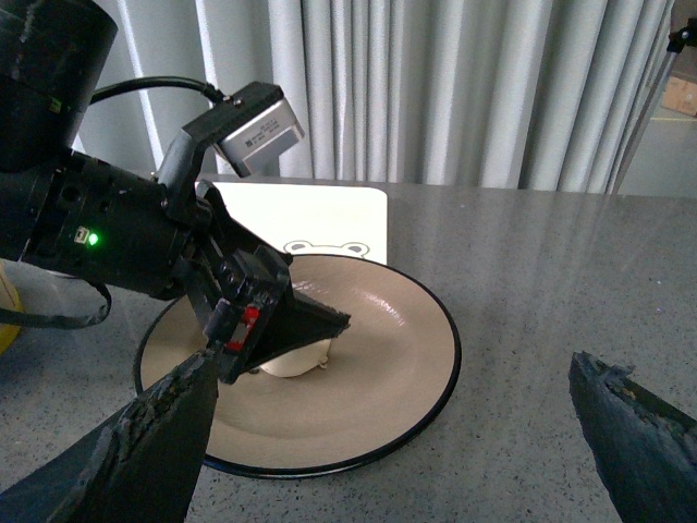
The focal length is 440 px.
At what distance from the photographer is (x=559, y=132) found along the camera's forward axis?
0.65m

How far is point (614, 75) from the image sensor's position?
0.59 m

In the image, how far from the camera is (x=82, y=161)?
0.19m

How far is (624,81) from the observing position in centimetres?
60.0

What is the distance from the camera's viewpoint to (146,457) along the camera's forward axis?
7.1 centimetres

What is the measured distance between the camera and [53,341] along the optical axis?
372mm

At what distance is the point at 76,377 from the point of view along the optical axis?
0.34 m

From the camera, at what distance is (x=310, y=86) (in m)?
0.66

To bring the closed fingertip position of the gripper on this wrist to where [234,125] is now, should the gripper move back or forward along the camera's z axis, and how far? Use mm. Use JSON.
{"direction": "forward", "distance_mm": 99}

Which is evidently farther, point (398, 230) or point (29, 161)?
point (398, 230)

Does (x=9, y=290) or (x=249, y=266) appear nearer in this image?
(x=249, y=266)

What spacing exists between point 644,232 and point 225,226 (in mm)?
560

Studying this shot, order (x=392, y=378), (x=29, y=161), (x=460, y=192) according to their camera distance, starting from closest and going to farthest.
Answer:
(x=29, y=161) → (x=392, y=378) → (x=460, y=192)

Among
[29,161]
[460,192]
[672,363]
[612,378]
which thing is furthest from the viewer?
[460,192]

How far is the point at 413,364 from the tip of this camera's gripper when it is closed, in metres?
0.21

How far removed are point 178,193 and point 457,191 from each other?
554mm

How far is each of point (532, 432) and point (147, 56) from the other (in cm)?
70.9

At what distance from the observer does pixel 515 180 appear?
0.70 m

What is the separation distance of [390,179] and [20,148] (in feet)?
1.94

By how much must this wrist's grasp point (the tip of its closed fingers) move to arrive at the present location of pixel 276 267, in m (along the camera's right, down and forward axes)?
(-0.045, -0.022, 0.119)

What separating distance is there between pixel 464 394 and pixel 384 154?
46.5 cm

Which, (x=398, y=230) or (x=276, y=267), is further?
(x=398, y=230)

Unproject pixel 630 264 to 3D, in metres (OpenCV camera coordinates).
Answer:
(0.324, -0.003, 0.496)

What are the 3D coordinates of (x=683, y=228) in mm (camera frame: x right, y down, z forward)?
(448, -52, 575)

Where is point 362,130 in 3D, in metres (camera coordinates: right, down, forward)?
(0.021, -0.215, 0.682)

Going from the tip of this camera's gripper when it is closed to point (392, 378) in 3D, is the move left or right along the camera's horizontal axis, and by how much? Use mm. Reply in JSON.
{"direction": "right", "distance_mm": 23}

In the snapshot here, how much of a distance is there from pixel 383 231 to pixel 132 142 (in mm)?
511
